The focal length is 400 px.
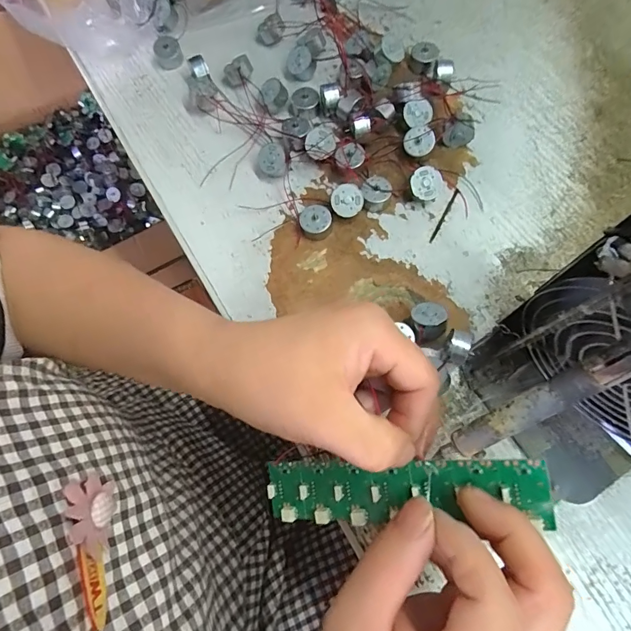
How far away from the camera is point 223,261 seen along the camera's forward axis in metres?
0.303

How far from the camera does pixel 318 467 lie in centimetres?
21.0

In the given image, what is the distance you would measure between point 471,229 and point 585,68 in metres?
0.197

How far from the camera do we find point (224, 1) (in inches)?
15.25

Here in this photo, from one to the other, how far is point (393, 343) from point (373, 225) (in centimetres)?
15.6

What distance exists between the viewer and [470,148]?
1.054 feet

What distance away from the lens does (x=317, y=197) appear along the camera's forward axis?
1.038ft

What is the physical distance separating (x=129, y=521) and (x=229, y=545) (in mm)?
117

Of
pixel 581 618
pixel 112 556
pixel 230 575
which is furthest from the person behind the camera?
pixel 230 575

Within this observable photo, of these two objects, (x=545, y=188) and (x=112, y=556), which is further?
(x=545, y=188)

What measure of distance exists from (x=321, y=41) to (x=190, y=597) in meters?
0.423

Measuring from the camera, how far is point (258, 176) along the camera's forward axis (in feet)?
1.061

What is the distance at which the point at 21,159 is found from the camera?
677 mm

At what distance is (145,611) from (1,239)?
0.241 metres

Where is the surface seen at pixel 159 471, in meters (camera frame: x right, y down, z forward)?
(-0.114, 0.113, 0.289)

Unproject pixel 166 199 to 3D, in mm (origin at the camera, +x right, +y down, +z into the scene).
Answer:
(-122, -95, 325)

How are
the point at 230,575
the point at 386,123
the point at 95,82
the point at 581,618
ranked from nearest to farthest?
1. the point at 581,618
2. the point at 230,575
3. the point at 386,123
4. the point at 95,82

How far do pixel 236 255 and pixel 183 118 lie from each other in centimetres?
14.6

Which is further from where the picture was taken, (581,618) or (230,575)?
(230,575)

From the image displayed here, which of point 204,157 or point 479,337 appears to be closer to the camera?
point 479,337

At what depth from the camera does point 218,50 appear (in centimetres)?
37.7

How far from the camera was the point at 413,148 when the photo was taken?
0.309 meters

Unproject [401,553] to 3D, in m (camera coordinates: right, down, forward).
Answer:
(0.035, 0.098, 0.163)
